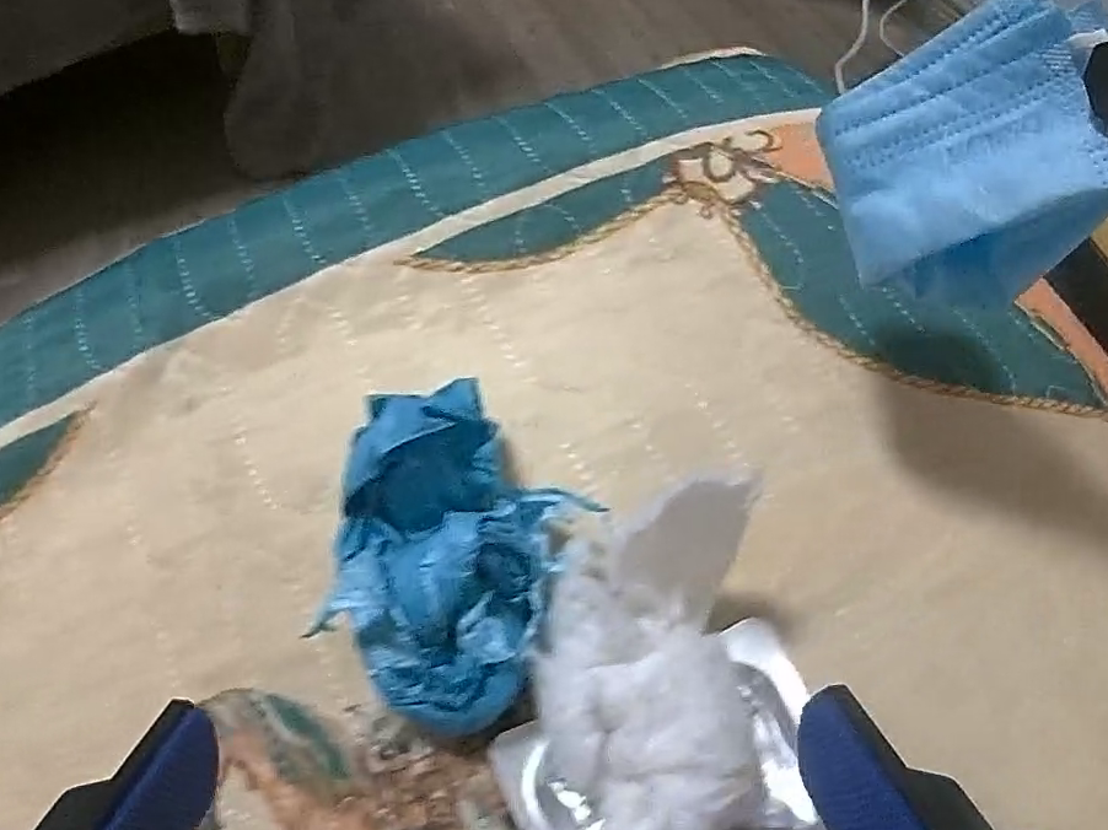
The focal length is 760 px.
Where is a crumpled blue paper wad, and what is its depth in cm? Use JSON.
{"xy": [442, 583], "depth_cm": 14.4}
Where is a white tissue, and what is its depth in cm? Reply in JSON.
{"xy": [633, 767], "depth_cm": 12.4}
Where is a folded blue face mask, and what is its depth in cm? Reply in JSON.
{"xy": [964, 160], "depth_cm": 12.7}
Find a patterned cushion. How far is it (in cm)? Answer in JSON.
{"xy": [141, 546], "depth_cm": 18.2}
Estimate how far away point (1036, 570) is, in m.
0.17
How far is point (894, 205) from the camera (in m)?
0.14
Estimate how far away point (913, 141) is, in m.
0.13
